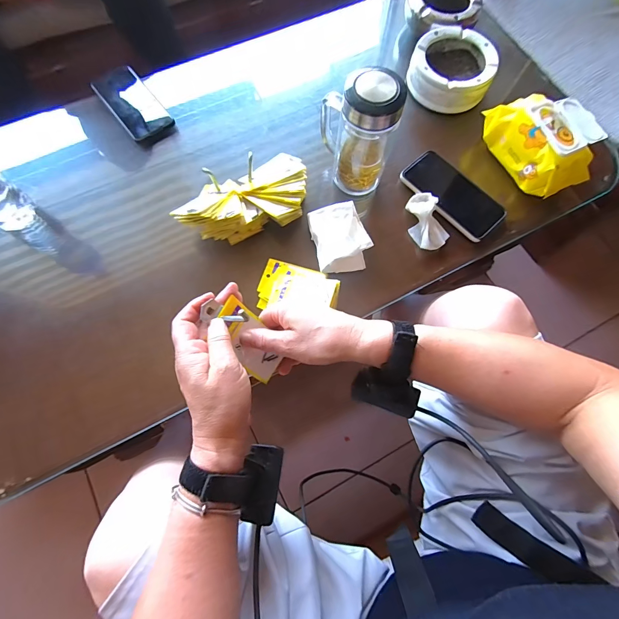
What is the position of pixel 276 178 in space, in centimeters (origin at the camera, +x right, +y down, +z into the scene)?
(-5.1, -20.5, 51.5)

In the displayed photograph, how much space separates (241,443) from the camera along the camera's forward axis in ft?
0.959

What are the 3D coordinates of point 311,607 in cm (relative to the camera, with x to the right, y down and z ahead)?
(0.2, 30.0, 33.3)

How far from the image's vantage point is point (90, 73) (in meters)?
0.854

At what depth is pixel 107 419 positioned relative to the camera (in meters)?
0.446

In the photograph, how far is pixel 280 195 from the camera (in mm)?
495

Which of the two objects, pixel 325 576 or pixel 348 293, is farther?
pixel 348 293

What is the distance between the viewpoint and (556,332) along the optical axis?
1.022 meters

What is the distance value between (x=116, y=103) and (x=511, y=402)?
2.389 feet

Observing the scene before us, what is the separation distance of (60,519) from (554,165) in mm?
1371

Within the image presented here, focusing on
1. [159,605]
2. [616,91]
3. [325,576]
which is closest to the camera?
[159,605]

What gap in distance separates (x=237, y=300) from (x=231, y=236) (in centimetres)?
17.5

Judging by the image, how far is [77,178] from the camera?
1.784 feet

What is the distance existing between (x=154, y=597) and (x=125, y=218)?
53.9 cm

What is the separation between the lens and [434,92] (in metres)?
0.566

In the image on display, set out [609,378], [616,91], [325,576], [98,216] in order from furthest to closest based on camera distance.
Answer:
1. [616,91]
2. [98,216]
3. [325,576]
4. [609,378]

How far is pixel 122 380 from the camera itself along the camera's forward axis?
463 mm

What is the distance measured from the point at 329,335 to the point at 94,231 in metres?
0.478

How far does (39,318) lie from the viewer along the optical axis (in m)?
0.466

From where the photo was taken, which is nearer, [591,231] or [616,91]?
[616,91]

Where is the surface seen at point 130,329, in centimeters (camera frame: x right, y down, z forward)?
(-25.9, 2.9, 47.9)

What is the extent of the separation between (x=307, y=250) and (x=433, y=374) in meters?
0.310

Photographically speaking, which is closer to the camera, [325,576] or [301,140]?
[325,576]
